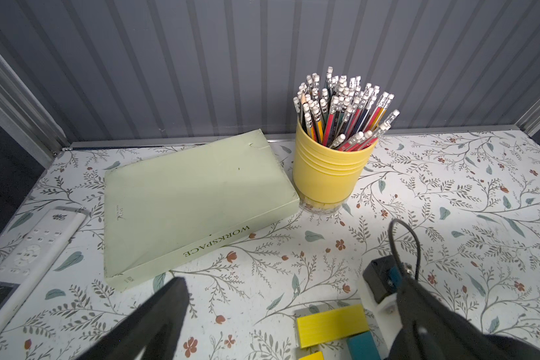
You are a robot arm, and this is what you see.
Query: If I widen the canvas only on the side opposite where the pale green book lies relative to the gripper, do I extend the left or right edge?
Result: right
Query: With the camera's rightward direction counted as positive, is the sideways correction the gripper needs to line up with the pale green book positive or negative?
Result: negative
